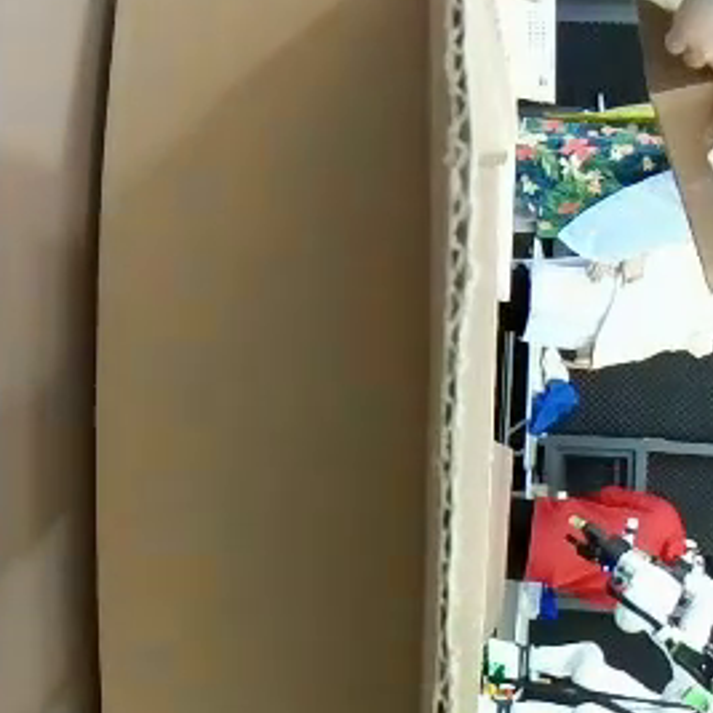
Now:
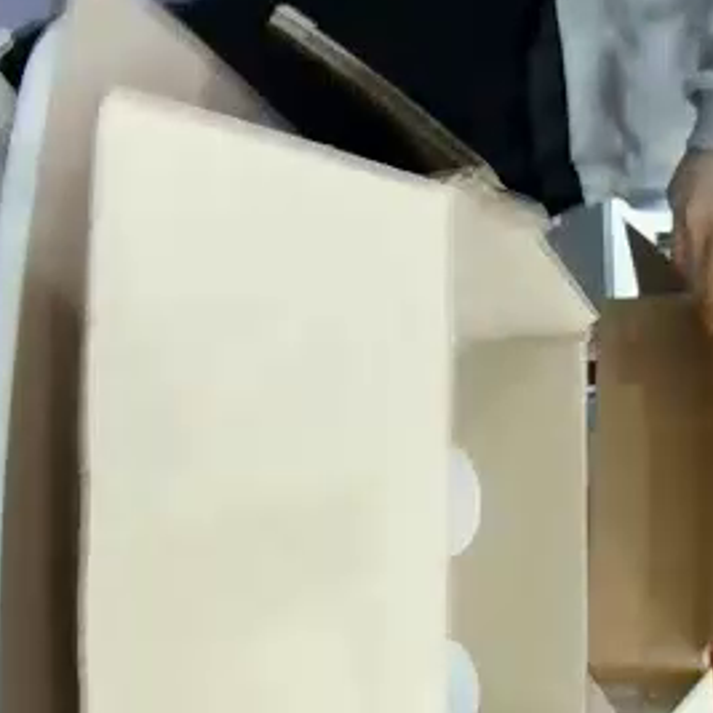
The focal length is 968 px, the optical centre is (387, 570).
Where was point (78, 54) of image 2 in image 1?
out of view
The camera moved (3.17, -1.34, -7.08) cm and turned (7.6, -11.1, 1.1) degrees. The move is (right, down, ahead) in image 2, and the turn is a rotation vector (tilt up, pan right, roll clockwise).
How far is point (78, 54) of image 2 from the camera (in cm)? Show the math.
Same point in image 1: out of view, so can't triangulate
Depth by eye ≈ 27.3 cm
